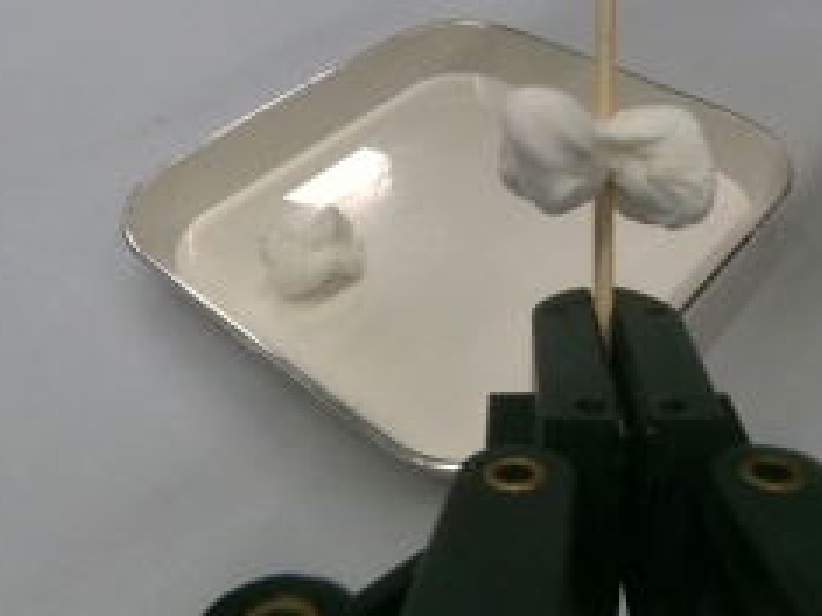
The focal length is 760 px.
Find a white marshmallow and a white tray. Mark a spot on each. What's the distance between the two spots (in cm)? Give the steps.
White marshmallow: at (306, 246), depth ≈ 20.4 cm
White tray: at (404, 341), depth ≈ 19.7 cm
Difference in the image plane ≈ 3.7 cm
Depth difference = 20.4 − 19.7 = 0.7 cm
Straight-line distance = √(difference in the image plane² + depth difference²) = √(3.7² + 0.7²) = 3.8 cm
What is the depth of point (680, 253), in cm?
21.7
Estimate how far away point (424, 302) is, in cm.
20.6
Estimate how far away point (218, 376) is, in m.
0.193
